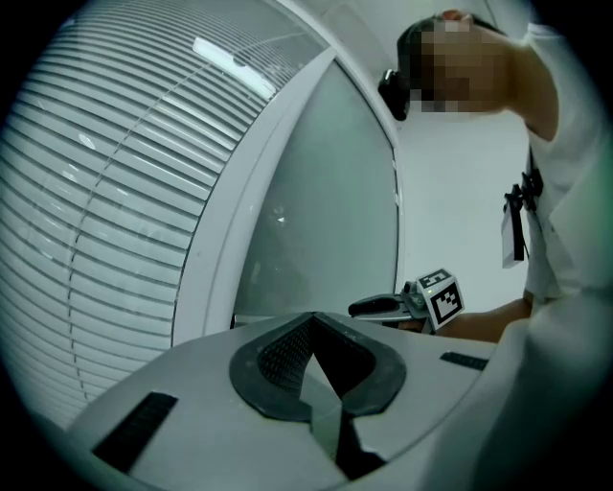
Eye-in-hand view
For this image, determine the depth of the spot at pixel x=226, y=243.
approx. 16.2 cm
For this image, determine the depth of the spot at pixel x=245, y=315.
approx. 21.9 cm
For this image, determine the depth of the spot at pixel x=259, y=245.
approx. 24.0 cm
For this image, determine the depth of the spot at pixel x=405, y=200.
approx. 94.3 cm
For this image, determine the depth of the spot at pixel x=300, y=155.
approx. 31.2 cm
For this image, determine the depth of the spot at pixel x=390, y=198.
approx. 79.2 cm
